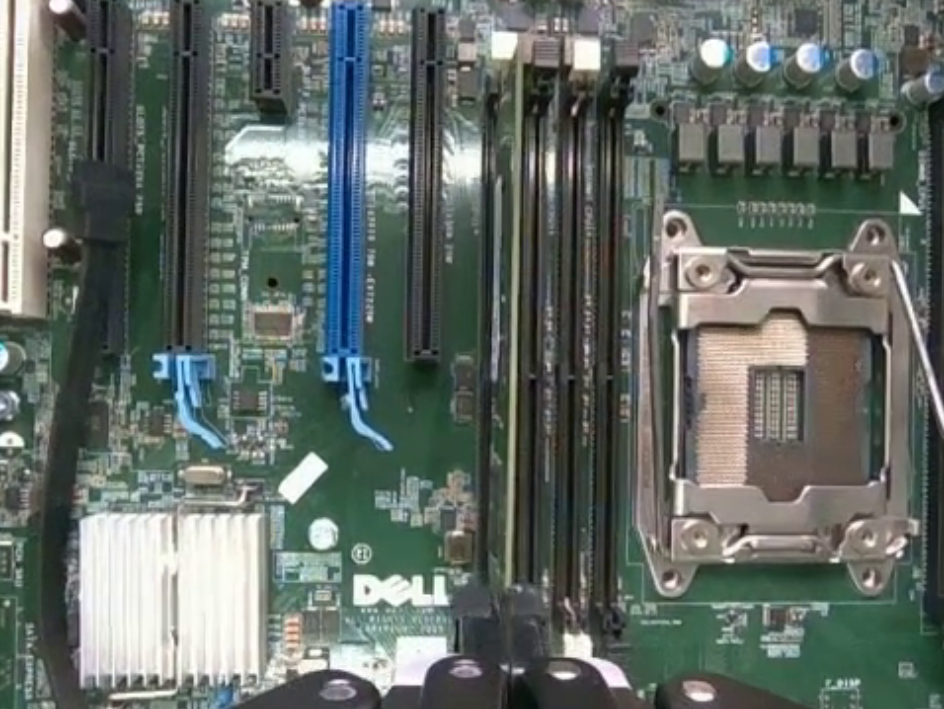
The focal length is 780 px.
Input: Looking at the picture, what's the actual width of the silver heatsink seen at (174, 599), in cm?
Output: 4.6 centimetres.
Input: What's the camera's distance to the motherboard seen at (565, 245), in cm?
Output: 20.5 centimetres.
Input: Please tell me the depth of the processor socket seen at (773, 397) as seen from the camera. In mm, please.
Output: 208 millimetres.
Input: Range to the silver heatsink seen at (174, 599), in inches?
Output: 7.6 inches.
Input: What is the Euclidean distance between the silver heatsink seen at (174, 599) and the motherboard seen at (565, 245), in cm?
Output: 13.5 centimetres.
